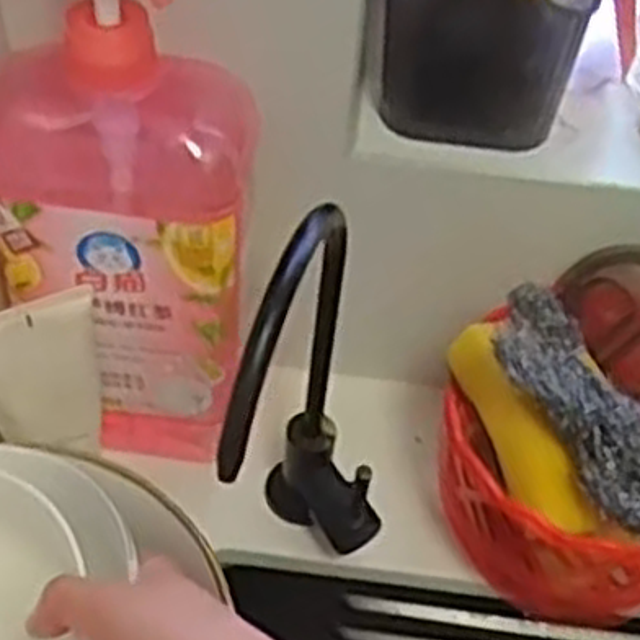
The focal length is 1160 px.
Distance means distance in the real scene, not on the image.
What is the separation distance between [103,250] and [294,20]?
126 millimetres

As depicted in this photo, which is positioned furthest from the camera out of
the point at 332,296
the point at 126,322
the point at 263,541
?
the point at 263,541

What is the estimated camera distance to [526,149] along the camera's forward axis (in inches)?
21.82

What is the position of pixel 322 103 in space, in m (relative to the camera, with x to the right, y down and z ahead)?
(0.001, -0.096, 0.529)

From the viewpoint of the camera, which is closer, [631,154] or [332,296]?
[332,296]

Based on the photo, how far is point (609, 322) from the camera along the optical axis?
596mm

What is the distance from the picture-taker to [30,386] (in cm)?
53.3

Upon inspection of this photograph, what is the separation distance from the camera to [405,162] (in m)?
0.554

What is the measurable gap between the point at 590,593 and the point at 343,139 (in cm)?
24.1

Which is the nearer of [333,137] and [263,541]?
[333,137]

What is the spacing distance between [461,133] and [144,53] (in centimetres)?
15.7

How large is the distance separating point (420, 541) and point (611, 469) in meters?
0.134

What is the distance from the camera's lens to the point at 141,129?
0.504m

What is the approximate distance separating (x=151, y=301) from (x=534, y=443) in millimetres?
184

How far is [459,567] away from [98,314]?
0.728 ft

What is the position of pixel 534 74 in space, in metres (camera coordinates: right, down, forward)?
(0.095, -0.108, 0.529)

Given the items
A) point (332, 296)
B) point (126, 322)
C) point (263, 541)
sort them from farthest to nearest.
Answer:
1. point (263, 541)
2. point (126, 322)
3. point (332, 296)

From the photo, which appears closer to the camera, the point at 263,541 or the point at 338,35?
the point at 338,35

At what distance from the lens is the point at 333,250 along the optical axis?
0.465 m

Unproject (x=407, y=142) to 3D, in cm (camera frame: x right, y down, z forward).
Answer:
(4.1, -8.2, 55.2)

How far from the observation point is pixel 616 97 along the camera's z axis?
0.593 metres

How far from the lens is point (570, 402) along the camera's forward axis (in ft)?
1.587

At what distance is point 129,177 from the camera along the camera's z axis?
522mm
